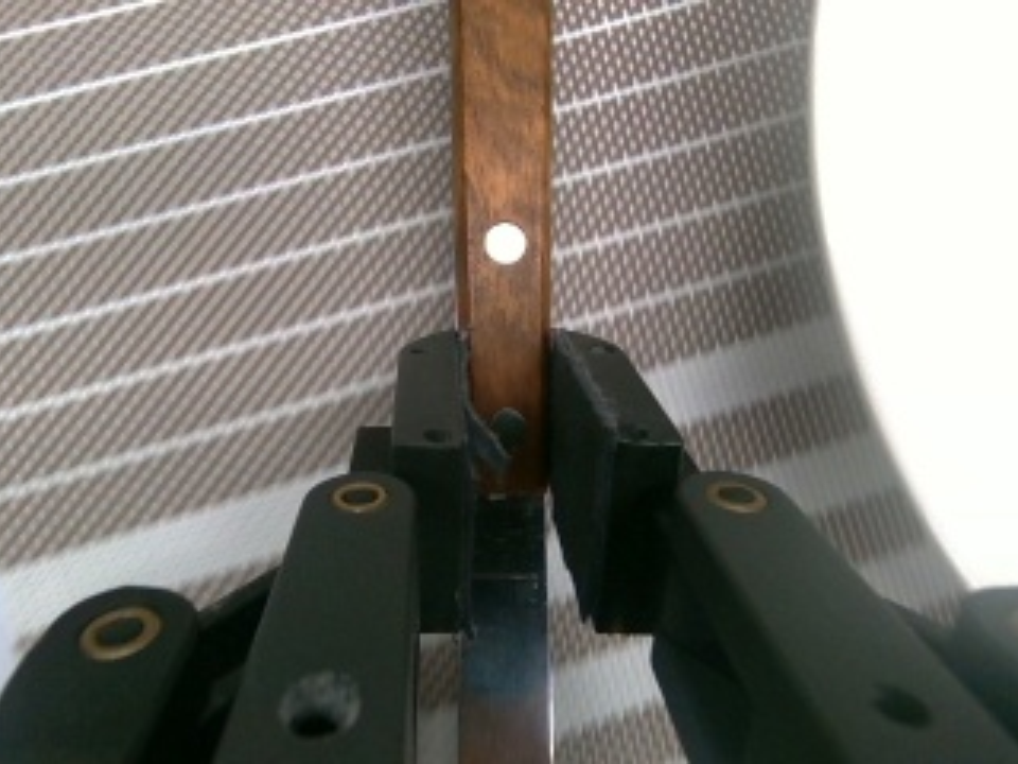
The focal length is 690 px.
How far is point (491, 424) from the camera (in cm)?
10.2
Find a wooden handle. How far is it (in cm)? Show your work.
Position in the image: (507, 195)
Endpoints: (459, 246), (548, 246)
Size in the image = 548 − 459 = 89 px
Physical size ≈ 1.3 cm
Depth = focal length × physical size / size in the image = 690 × 1.3 / 89 = 10.1 cm
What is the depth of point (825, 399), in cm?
12.6
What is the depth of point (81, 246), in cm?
11.9
